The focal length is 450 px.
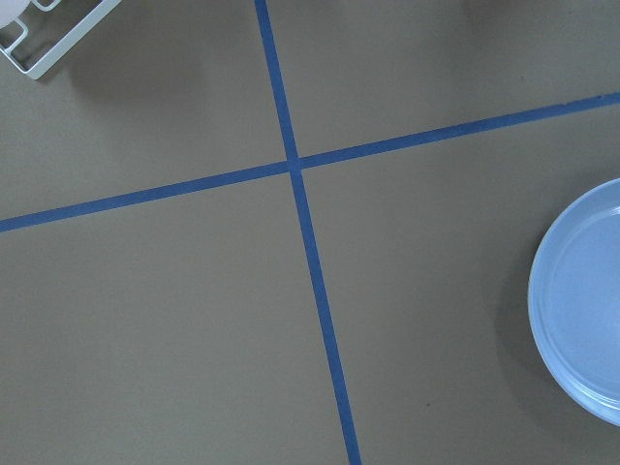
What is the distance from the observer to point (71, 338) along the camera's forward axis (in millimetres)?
377

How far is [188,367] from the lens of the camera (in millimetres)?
374

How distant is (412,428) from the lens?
36.9cm

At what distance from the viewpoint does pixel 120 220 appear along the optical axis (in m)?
0.38

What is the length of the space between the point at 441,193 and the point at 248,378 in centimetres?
22.3

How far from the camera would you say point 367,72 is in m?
0.38

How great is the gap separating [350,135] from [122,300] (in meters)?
0.24

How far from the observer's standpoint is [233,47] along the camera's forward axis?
38.6cm

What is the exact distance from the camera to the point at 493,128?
1.247 feet

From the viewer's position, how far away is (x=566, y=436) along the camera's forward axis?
14.48 inches

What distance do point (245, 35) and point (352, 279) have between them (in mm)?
228

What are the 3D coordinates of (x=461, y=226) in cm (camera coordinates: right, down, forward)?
(12.6, -0.8, 37.7)

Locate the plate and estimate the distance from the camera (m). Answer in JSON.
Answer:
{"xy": [582, 299], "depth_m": 0.367}

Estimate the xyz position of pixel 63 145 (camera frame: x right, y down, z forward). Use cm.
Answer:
(-21.1, -7.6, 38.5)

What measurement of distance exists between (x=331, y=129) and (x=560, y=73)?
0.655 feet
